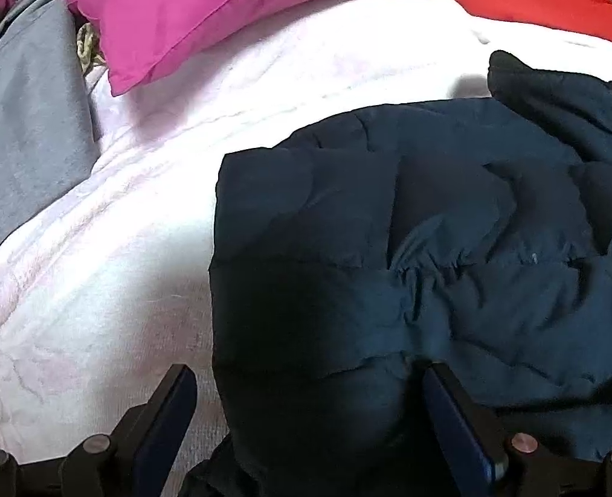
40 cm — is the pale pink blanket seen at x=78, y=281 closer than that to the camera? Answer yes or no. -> yes
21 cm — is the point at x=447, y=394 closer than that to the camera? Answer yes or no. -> yes
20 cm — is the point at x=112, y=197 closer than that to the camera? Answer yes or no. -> no
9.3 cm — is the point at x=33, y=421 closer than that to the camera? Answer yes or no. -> no
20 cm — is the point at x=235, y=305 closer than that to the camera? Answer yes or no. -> yes
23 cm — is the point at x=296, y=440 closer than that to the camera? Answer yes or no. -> yes
